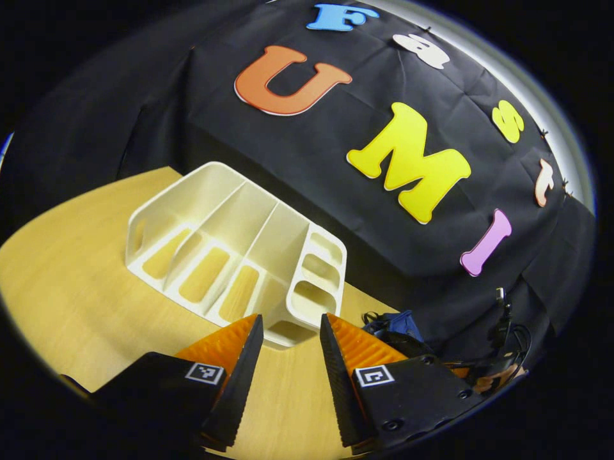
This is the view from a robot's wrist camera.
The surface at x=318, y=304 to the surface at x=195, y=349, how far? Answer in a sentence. The surface at x=318, y=304 and the surface at x=195, y=349 are 25.2 cm apart.
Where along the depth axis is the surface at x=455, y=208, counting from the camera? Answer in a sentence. The surface at x=455, y=208 appears at a camera distance of 52.7 cm.
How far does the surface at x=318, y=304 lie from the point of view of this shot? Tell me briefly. The depth at the surface at x=318, y=304 is 30.8 cm.
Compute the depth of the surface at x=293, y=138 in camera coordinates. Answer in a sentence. The image puts the surface at x=293, y=138 at a depth of 48.0 cm.
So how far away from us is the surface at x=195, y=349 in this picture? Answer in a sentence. The surface at x=195, y=349 has a depth from the camera of 7.7 cm.
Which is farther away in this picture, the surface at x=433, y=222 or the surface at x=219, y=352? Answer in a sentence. Comparing the surface at x=219, y=352 and the surface at x=433, y=222, the more distant object is the surface at x=433, y=222.
